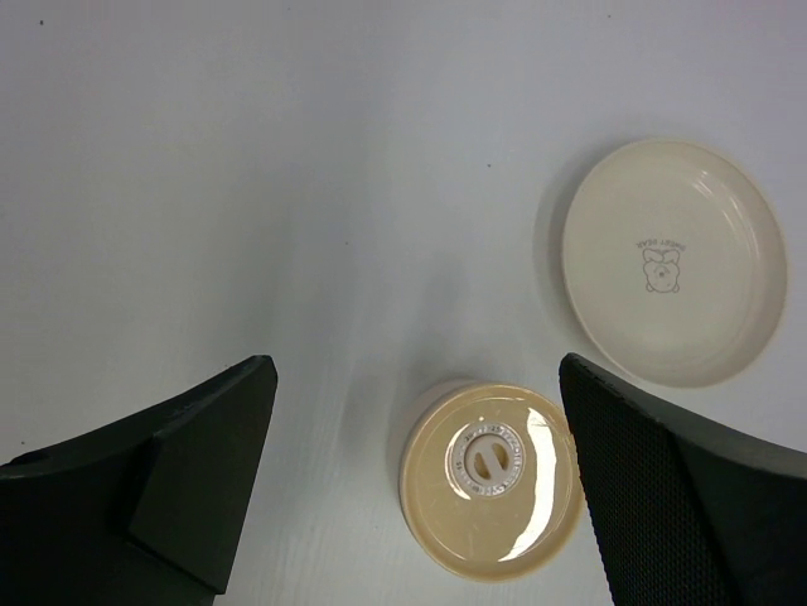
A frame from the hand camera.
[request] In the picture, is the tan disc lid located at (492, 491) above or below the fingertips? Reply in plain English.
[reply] The tan disc lid located at (492, 491) appears below the fingertips in the picture.
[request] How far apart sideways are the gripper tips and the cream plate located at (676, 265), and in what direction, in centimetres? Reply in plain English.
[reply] The left/right displacement of the cream plate located at (676, 265) relative to the tool tip is 21.5 centimetres to the right.
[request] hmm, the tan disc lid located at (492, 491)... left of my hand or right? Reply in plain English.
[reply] In this image, the tan disc lid located at (492, 491) sits on the gripper's right.
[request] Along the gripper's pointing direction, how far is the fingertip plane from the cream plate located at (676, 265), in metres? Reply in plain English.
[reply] Measured along the approach axis, the fingertips are short of the cream plate located at (676, 265) by 0.203 metres.
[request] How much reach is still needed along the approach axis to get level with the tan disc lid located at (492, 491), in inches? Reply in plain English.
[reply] Moving straight along its axis, the tool tip reaches the level of the tan disc lid located at (492, 491) after 0.8 inches.
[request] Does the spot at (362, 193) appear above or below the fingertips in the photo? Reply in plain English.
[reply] In the photo, the spot at (362, 193) is above the fingertips.
